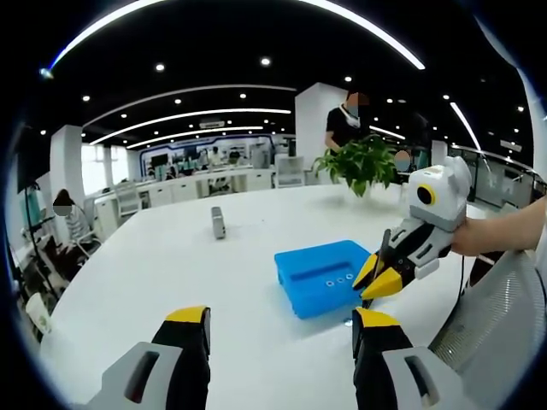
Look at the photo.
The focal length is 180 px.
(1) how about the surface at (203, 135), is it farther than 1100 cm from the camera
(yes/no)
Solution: no
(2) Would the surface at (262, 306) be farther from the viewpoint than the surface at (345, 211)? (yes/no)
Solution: no
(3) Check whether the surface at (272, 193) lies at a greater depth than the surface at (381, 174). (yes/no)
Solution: yes
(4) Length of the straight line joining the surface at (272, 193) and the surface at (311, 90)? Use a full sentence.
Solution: The surface at (272, 193) and the surface at (311, 90) are 318.7 cm apart.
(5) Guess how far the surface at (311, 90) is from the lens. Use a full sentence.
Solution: The distance between the lens and the surface at (311, 90) is 292.3 cm.
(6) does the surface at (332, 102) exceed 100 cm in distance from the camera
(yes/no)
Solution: yes
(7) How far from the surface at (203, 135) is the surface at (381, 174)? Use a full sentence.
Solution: The straight-line distance between the surface at (381, 174) and the surface at (203, 135) is 551.2 cm.
